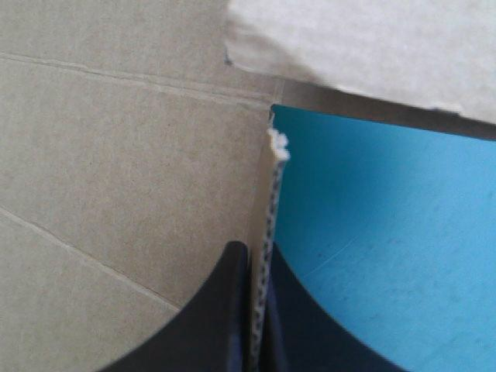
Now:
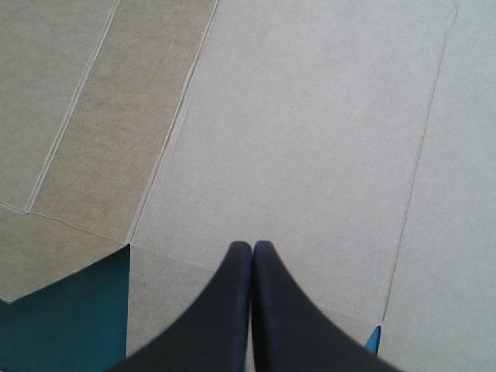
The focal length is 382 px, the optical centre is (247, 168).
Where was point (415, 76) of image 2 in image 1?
out of view
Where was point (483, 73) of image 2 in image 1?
out of view
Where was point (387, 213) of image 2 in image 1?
out of view
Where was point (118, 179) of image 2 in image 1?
out of view
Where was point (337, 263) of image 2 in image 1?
out of view
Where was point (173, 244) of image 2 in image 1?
out of view
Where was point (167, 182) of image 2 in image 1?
out of view
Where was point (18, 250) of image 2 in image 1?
out of view
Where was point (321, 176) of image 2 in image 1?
out of view
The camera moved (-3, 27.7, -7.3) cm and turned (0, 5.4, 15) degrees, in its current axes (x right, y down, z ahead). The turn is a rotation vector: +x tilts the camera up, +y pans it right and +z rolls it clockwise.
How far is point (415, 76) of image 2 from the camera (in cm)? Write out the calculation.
In image 1: out of view, so can't triangulate
Estimated depth ≈ 29.7 cm
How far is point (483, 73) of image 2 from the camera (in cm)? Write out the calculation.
In image 1: out of view, so can't triangulate
Estimated depth ≈ 29.1 cm
